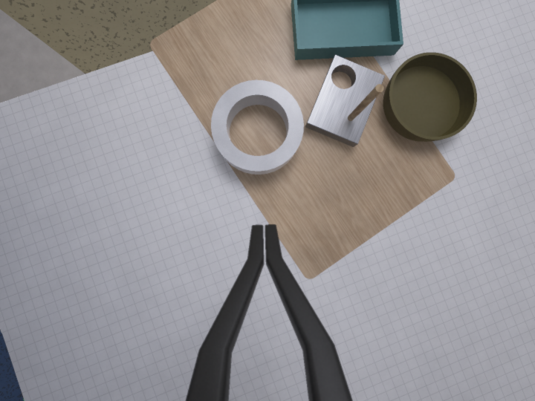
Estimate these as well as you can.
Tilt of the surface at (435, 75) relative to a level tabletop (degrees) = 0°
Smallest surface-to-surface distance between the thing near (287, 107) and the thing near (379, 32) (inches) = 2 inches
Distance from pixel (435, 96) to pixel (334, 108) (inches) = 6 inches
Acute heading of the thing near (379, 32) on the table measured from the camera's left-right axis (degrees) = 4°
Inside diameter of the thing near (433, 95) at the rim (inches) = 4 inches
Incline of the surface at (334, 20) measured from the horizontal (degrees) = 0°
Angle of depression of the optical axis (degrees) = 87°
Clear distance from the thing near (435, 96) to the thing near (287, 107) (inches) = 4 inches
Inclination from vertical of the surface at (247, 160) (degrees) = 90°
